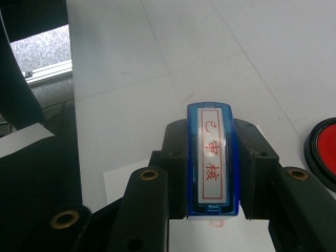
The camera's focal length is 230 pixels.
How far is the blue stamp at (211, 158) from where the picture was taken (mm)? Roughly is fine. I'd say 78mm.
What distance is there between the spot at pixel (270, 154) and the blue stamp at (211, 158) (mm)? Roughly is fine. Around 19mm.
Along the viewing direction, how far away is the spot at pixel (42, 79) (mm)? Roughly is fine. The camera is 1281mm from the spot at pixel (42, 79).
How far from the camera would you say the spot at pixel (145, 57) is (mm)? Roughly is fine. 276mm, roughly.
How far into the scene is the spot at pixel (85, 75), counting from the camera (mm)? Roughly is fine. Close to 275mm.
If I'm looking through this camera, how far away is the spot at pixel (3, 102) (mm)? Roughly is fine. Somewhere near 406mm.
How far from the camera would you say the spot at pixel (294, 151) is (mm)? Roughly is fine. Around 193mm.
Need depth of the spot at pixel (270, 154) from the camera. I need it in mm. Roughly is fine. Roughly 69mm from the viewpoint.
